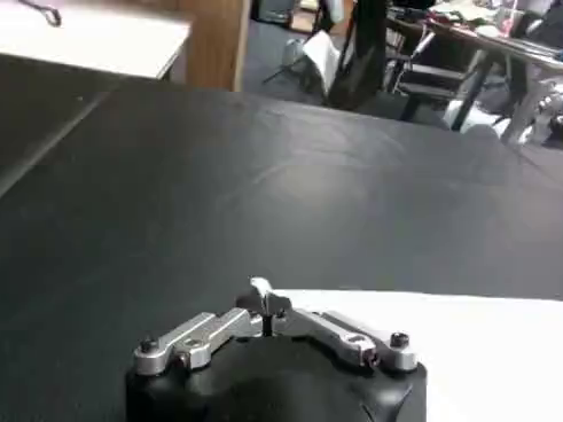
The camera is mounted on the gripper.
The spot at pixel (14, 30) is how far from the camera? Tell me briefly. It's roughly 60.6 cm from the lens.
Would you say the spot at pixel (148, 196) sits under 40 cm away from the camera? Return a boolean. True
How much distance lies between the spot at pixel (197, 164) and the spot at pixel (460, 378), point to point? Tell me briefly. Roughly 26.2 cm in a straight line.
